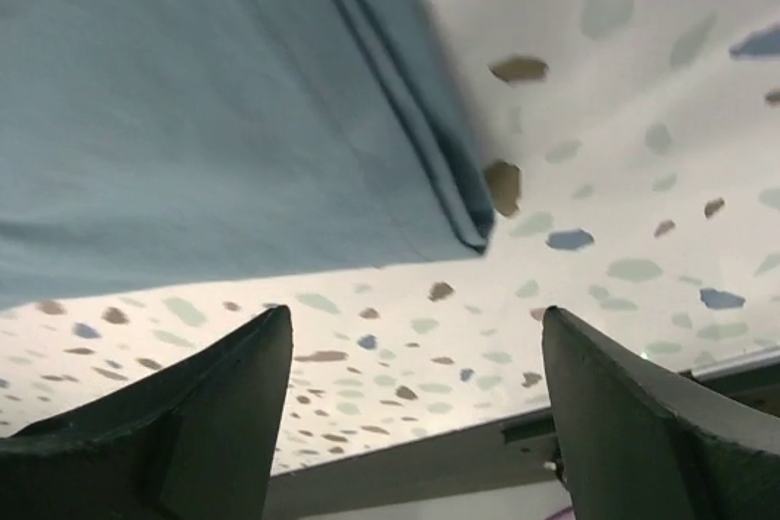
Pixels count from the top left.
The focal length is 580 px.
**Question:** Can you see if the blue cloth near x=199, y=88 is left of the fingertips? True or false?
**Answer:** True

**Question:** Forward gap along the gripper's axis between gripper tips and the blue cloth? [millimeters]
**Answer:** 51 mm

